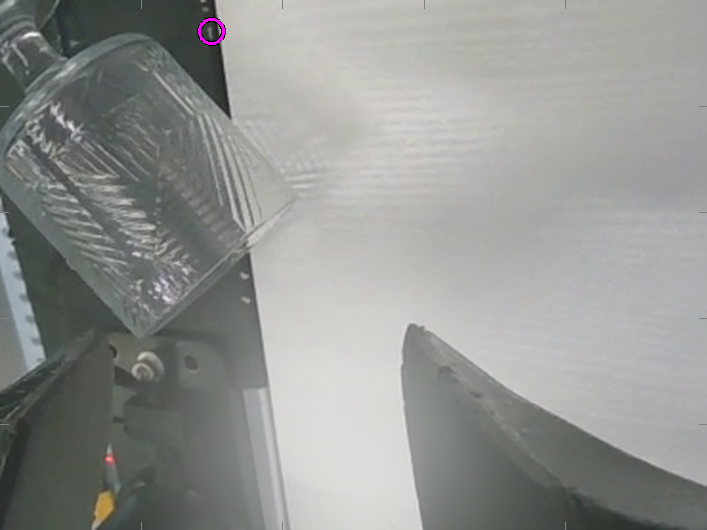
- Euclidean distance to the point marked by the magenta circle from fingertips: 13.6 cm
